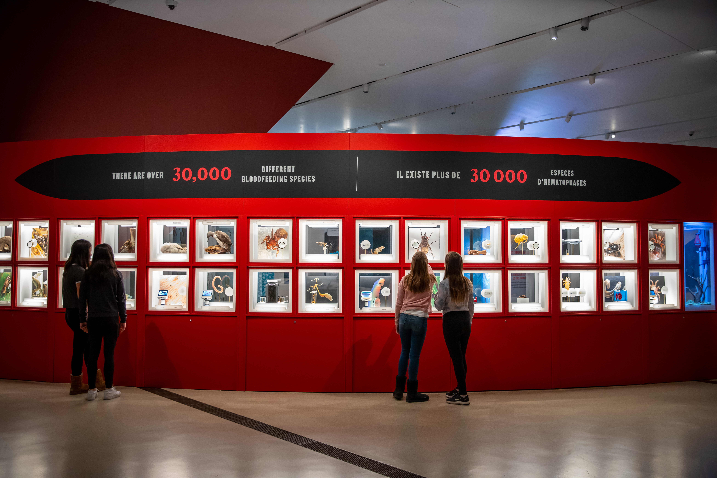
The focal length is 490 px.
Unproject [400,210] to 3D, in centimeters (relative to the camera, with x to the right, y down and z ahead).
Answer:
(47, -32, 550)

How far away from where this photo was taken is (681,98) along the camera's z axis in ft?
31.1

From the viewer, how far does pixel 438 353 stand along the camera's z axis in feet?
17.8

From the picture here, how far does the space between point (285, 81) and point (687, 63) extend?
645cm

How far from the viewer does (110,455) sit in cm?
345

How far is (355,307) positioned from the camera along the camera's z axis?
214 inches

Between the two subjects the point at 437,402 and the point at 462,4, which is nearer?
the point at 437,402

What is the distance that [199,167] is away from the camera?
5.61 meters

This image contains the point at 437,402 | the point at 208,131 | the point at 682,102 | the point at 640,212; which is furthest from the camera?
the point at 682,102

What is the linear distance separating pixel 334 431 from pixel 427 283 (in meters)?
1.71

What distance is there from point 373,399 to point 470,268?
1782mm

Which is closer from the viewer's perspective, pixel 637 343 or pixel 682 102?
pixel 637 343

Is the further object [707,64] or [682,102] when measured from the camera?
[682,102]

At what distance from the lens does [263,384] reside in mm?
5410

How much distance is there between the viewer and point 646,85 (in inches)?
348

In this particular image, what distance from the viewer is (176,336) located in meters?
5.52

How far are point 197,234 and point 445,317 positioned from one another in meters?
2.89

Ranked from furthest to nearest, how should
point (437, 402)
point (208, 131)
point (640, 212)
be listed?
point (208, 131), point (640, 212), point (437, 402)

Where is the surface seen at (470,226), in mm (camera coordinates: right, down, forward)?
(1272, -139, 5609)

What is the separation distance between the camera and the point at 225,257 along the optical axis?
5578 mm

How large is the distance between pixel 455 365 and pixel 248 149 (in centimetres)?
323

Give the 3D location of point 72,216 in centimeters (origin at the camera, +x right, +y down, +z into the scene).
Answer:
(-336, -26, 580)

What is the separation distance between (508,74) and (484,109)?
6.52 ft
